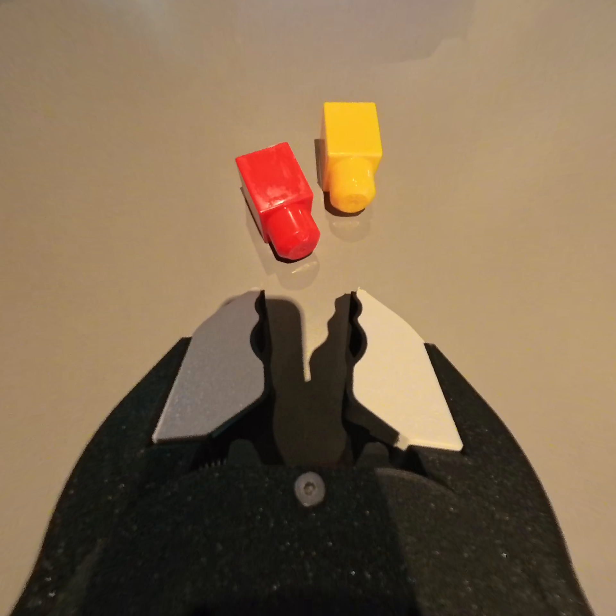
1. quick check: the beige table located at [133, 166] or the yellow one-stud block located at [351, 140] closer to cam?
The yellow one-stud block
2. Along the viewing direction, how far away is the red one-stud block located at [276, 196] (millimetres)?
135 mm
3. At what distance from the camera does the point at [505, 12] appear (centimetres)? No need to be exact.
23 cm
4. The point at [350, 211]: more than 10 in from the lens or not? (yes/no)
No
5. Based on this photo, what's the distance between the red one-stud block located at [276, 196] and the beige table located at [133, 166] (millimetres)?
113 mm
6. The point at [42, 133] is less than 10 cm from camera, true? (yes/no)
No
